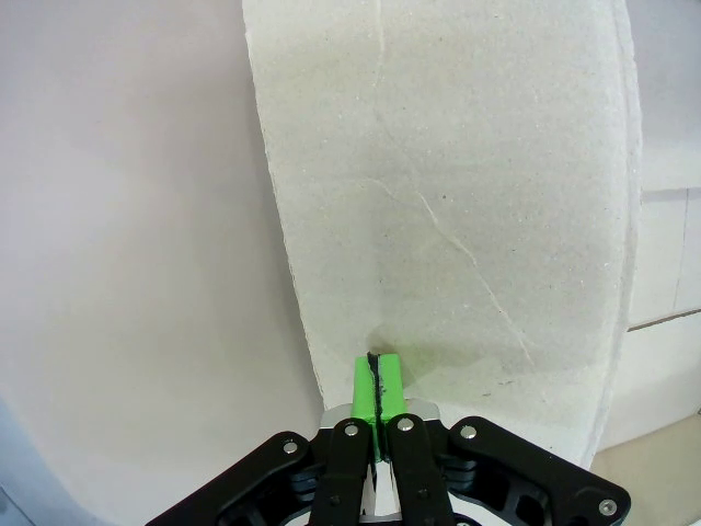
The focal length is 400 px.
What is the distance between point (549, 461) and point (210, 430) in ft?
0.794

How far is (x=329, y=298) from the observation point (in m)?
0.154

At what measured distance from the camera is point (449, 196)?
12.8 cm

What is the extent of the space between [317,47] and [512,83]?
0.065m

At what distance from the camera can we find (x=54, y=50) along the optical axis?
0.537ft

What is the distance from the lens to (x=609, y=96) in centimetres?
10.0

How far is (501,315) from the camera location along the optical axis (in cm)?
13.8

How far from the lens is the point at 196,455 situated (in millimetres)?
271

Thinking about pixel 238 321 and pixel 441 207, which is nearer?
pixel 441 207

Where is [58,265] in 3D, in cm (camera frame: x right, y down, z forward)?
(-19.3, -0.1, 21.6)

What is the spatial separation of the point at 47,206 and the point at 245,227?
0.462 feet

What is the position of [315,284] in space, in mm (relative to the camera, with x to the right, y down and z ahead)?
(-12, 7, 154)

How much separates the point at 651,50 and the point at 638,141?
11.3 centimetres

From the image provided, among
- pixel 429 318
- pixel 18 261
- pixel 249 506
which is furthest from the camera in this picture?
pixel 18 261

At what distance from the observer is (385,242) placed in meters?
0.140

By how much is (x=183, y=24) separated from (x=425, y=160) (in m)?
0.143

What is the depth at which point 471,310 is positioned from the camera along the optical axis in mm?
140

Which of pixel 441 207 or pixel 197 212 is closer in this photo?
pixel 441 207

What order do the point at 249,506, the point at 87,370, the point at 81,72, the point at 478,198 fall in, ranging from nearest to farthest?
the point at 249,506 → the point at 478,198 → the point at 81,72 → the point at 87,370

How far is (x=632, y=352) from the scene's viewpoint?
218 mm

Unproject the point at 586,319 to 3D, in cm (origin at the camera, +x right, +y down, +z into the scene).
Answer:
(9.0, 2.0, 13.0)

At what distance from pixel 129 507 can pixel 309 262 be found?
378 mm
